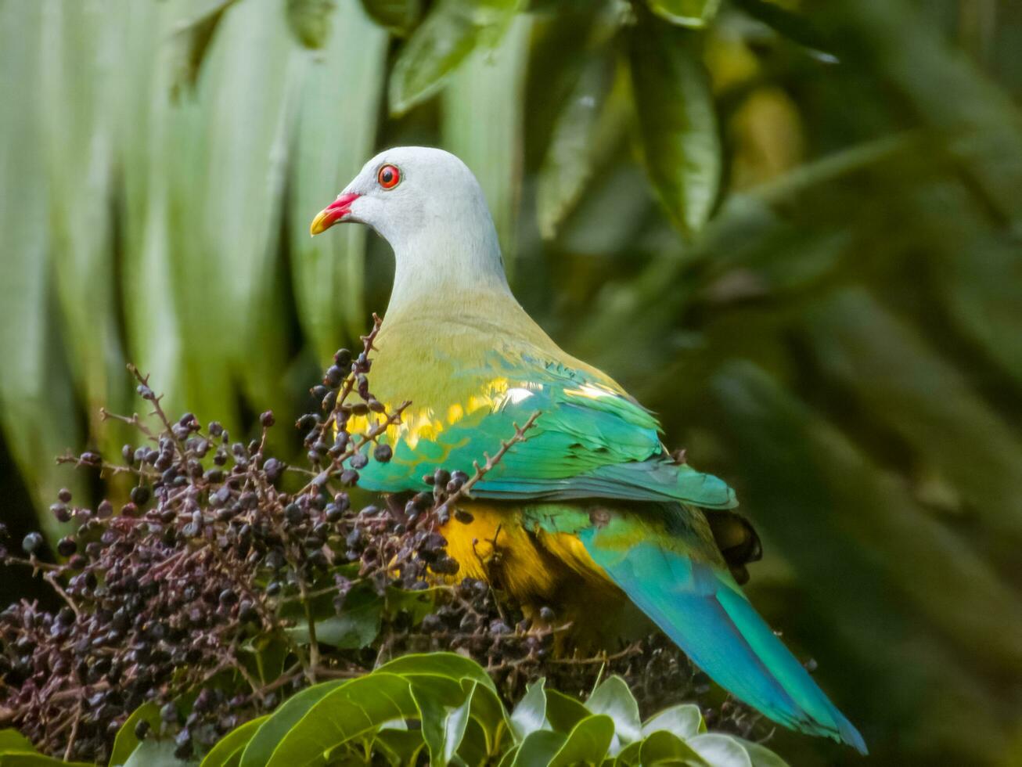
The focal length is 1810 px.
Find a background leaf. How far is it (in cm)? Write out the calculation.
Pixel: (677, 122)
Edge pixels: (658, 23), (697, 230)
Size in the image = sqrt((697 - 658)^2 + (230 - 23)^2) = 211 px
Actual size ≈ 12.7 cm
Depth = focal length * actual size / size in the image = 1810 * 12.7 / 211 = 108.9 cm
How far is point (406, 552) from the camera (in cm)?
65.5
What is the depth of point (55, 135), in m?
1.18
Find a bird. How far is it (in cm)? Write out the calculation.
Pixel: (567, 461)
Edge pixels: (343, 191), (861, 752)
Size in the image = sqrt((861 - 343)^2 + (752 - 191)^2) = 764 px
Actual size ≈ 34.3 cm
Depth = focal length * actual size / size in the image = 1810 * 34.3 / 764 = 81.3 cm
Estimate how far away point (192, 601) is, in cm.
64.4
